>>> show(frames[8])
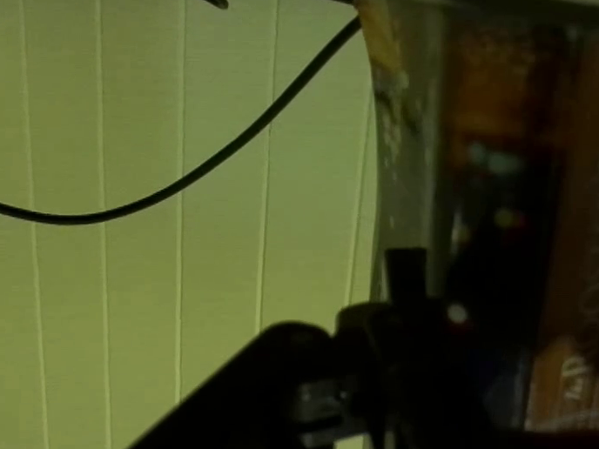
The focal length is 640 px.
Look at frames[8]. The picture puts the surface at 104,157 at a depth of fifty-nine centimetres.
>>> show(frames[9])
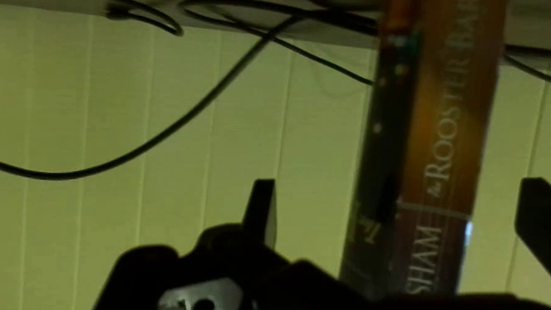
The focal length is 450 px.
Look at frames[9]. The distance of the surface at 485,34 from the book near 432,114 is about three centimetres.
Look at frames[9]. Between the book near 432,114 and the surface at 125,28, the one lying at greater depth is the surface at 125,28.
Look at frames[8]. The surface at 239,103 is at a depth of fifty-two centimetres.
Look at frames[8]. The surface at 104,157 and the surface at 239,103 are fifteen centimetres apart.
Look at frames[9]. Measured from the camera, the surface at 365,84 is forty-four centimetres away.
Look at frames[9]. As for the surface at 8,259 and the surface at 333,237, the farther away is the surface at 8,259.
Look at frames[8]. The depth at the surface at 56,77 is fifty-nine centimetres.
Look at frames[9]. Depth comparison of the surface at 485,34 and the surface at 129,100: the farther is the surface at 129,100.
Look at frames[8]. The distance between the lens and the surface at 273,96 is fifty centimetres.
